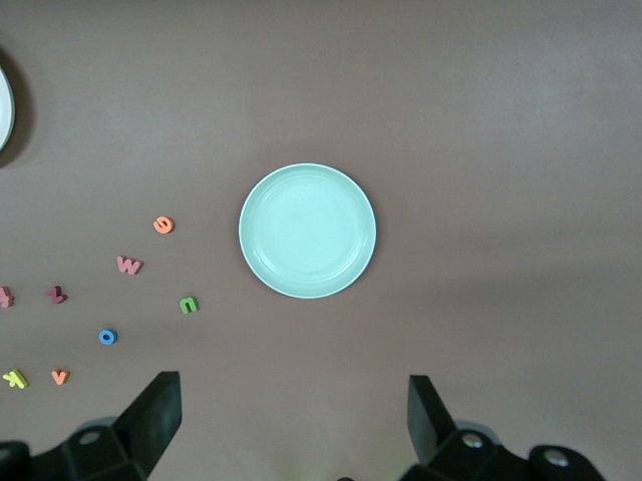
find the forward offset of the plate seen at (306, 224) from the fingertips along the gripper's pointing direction 42.2 cm
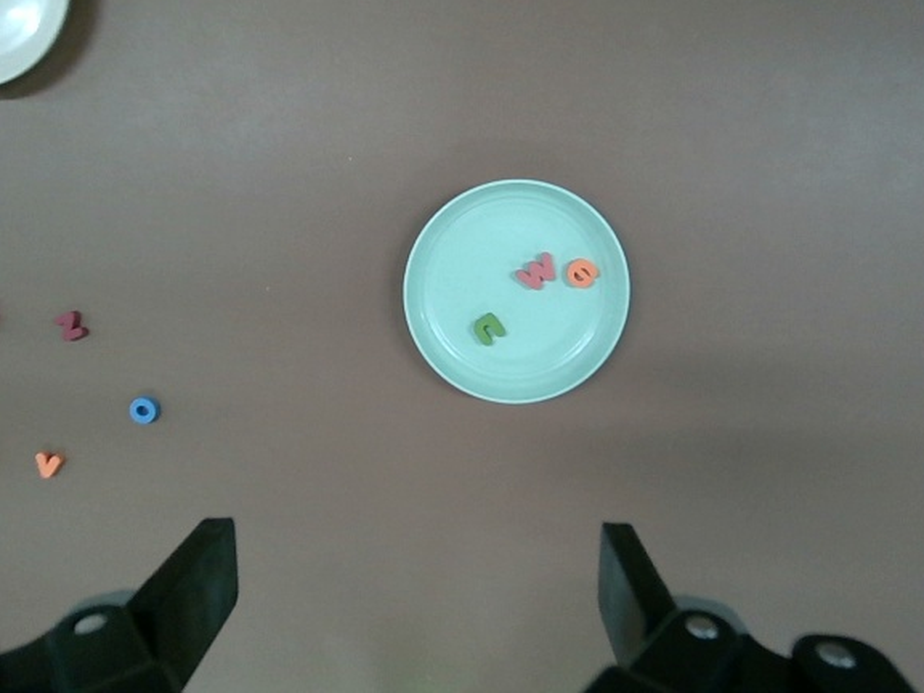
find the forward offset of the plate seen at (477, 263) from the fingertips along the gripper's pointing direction 40.3 cm
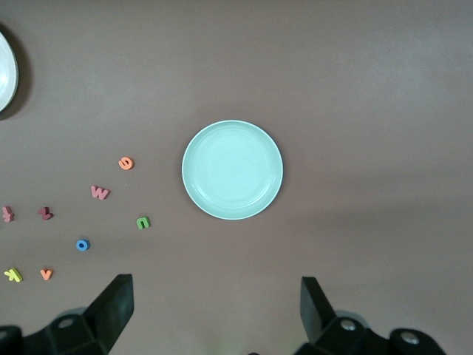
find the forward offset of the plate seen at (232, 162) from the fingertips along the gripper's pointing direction 42.2 cm
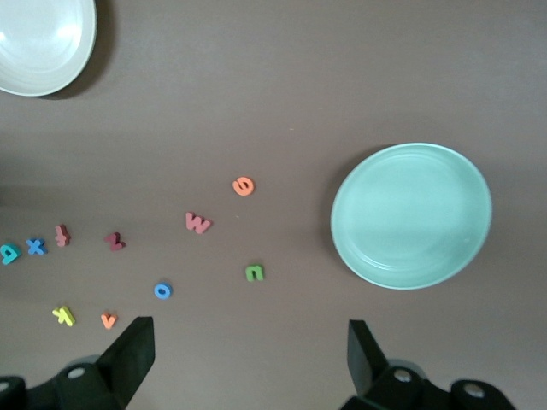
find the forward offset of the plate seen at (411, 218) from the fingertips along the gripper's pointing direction 27.7 cm
